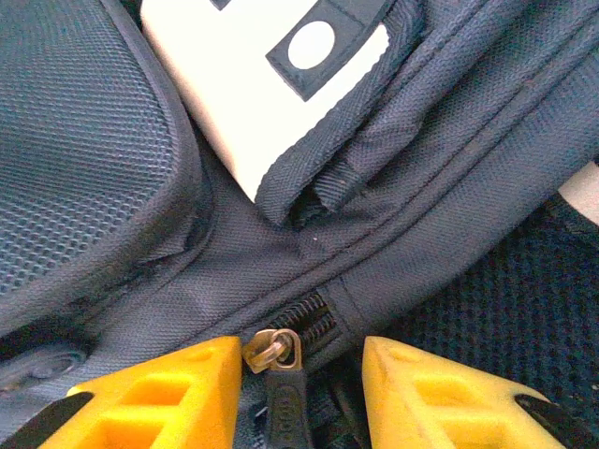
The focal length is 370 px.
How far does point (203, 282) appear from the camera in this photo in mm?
106

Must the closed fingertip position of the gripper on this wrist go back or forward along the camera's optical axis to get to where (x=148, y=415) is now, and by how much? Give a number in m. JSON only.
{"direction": "back", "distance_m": 0.035}

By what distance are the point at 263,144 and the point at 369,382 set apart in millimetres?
75

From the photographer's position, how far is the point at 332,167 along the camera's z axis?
10.1cm

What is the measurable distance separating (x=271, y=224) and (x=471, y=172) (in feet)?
0.191

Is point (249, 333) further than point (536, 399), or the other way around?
point (249, 333)

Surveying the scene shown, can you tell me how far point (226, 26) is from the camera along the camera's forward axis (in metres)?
0.128

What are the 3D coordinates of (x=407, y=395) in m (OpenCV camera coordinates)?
(0.019, 0.030, 0.064)

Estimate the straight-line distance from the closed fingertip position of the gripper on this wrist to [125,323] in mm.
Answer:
54

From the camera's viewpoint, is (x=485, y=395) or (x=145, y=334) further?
(x=145, y=334)

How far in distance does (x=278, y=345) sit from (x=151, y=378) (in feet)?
0.103

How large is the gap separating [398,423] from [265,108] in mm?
93

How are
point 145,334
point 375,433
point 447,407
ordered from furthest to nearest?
point 145,334, point 375,433, point 447,407

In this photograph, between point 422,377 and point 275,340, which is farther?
point 275,340

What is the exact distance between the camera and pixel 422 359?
0.077 meters

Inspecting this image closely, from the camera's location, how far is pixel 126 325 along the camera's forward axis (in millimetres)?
107

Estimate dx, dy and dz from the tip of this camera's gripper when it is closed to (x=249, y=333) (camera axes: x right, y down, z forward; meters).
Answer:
(-0.015, -0.004, 0.007)

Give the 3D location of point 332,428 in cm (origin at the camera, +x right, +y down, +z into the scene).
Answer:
(0.9, 5.4, 9.5)

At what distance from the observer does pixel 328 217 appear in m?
0.109

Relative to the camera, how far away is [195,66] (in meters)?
0.134

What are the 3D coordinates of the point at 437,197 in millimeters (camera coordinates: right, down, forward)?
(37, -7, 97)

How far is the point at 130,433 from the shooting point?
0.199ft

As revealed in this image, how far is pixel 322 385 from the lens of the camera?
100 millimetres

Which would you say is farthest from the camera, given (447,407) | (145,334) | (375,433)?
(145,334)

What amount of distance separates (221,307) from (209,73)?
0.269ft

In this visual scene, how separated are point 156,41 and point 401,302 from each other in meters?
0.134

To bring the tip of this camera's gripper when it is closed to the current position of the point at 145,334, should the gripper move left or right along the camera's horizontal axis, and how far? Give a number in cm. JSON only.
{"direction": "left", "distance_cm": 4.5}
